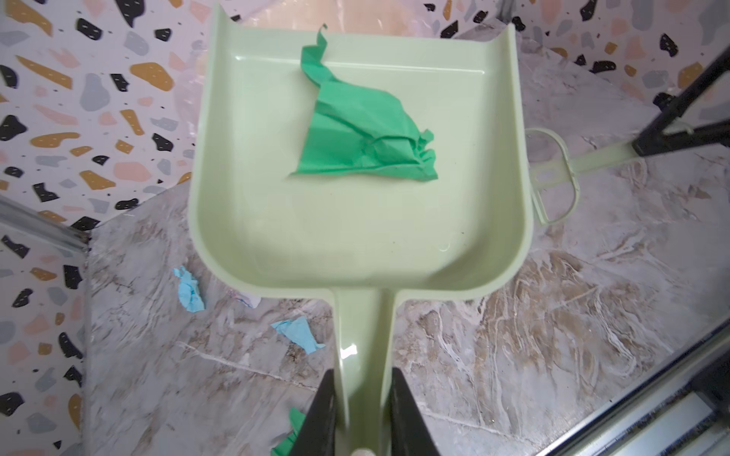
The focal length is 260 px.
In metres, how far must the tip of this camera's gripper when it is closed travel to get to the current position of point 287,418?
0.339

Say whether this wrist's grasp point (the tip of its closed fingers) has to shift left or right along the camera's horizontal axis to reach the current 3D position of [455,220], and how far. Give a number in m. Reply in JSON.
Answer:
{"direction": "right", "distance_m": 0.043}

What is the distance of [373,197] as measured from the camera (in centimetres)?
11.3

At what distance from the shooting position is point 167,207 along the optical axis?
572 mm

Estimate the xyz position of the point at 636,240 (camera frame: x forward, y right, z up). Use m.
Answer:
(0.386, 0.417, 0.001)

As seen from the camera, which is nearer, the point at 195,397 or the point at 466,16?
the point at 195,397

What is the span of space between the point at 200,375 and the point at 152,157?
1.453 feet

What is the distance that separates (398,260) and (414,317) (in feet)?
1.004

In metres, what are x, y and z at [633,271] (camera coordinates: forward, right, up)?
(0.369, 0.395, -0.041)

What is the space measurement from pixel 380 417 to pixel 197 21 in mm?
613

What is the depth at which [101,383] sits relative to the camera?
0.425 m

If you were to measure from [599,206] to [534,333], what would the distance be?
0.773 ft

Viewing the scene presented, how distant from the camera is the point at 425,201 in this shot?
114 millimetres

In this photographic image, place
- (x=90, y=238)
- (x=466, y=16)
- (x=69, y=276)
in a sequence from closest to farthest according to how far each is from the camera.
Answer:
(x=69, y=276)
(x=90, y=238)
(x=466, y=16)

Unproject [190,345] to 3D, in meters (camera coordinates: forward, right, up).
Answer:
(0.429, -0.284, -0.163)

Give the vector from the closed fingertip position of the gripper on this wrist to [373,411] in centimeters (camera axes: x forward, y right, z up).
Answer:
(-2.1, 0.5, 0.6)

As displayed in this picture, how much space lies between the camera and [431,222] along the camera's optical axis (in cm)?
11.3

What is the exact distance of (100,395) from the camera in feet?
1.367

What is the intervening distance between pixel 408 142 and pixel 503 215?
4.9cm

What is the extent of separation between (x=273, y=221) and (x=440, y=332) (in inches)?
13.24

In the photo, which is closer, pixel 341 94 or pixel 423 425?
pixel 423 425

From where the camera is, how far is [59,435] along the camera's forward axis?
0.415 m

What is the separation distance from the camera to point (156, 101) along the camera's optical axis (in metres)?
0.488

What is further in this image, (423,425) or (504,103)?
(504,103)

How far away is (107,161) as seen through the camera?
518mm

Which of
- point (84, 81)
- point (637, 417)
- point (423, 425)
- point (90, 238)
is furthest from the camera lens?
point (90, 238)

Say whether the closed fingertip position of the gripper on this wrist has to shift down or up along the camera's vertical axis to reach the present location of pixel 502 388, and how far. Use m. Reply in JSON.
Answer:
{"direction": "down", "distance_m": 0.130}
